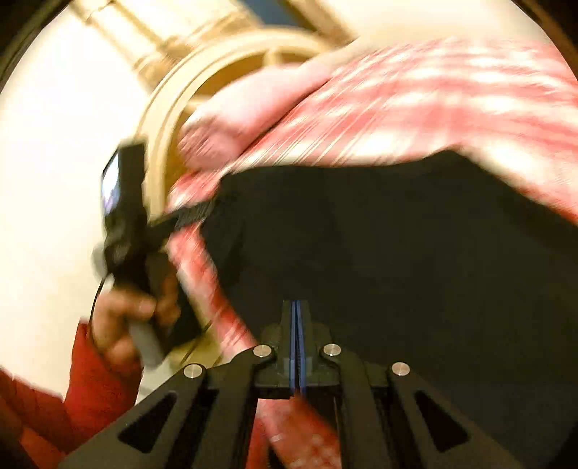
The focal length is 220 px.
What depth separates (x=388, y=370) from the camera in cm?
6.5

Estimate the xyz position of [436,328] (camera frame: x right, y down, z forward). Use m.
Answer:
(0.081, 0.045, 0.099)

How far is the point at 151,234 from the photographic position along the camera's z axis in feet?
0.494

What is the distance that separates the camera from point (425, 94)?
9.88 inches

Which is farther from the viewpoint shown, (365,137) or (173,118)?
(173,118)

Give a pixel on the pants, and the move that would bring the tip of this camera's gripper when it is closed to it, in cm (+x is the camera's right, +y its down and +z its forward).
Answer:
(397,234), offset (7.4, -4.6, 1.5)

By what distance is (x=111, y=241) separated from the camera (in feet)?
0.416

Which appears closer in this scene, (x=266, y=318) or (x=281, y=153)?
(x=266, y=318)

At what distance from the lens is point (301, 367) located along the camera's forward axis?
0.241ft

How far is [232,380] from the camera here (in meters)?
0.061

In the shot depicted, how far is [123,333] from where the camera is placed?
146mm

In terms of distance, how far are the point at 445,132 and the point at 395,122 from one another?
0.084m

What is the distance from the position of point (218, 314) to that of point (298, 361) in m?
0.202

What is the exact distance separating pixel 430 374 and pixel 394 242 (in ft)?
0.298

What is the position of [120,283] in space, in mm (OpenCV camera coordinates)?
(-137, 28, 138)

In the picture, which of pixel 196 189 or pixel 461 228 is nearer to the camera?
pixel 461 228

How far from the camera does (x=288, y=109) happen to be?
24.41 inches

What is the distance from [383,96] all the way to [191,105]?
2.977 ft
